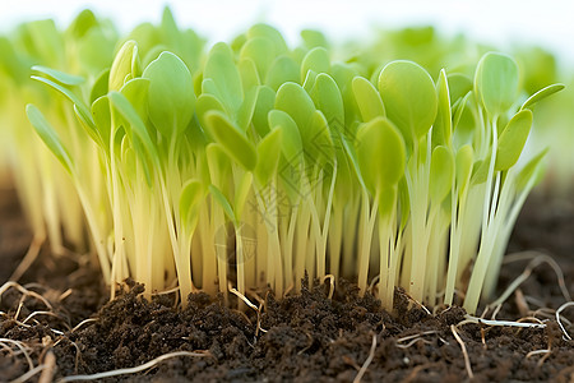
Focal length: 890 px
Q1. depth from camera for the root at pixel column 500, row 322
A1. 18.6 centimeters

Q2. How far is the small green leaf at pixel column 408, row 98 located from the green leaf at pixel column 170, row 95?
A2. 4.8 centimeters

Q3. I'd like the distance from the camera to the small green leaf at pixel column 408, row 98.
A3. 17.7 centimeters

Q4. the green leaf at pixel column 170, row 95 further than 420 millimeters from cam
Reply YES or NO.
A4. NO

